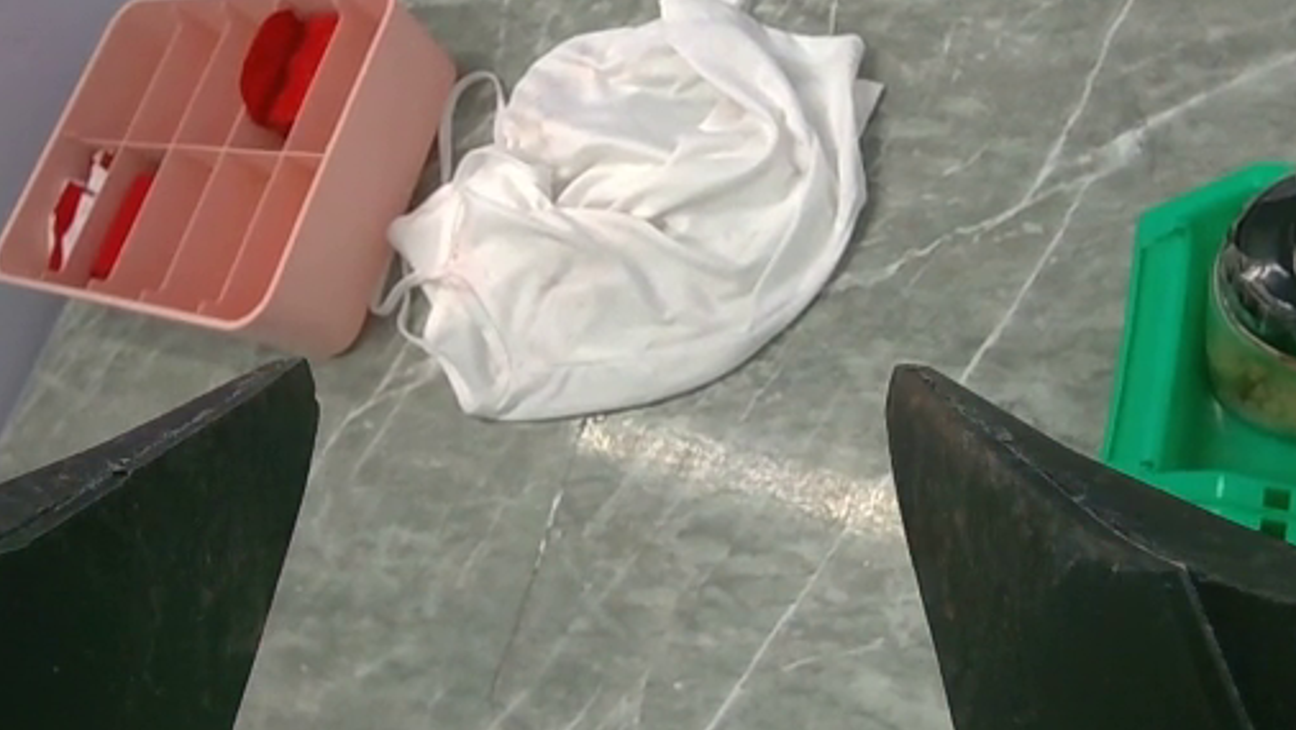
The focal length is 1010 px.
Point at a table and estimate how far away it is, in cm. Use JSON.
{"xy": [869, 523], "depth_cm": 43.9}
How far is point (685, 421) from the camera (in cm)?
50.0
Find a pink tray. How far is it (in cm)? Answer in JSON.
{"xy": [344, 267], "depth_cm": 60.0}
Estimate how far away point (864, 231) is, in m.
0.496
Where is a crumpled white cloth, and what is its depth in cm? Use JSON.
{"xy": [651, 198], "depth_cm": 53.4}
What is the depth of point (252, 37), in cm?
73.0
